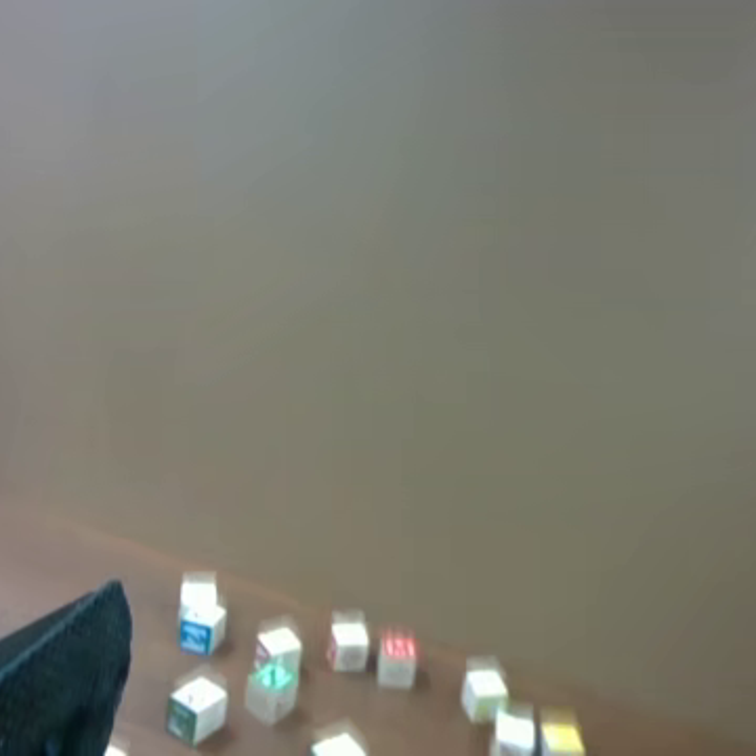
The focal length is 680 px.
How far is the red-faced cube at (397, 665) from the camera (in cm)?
58.3
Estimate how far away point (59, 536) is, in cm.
73.3
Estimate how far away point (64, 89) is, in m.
0.709
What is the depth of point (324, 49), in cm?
63.4
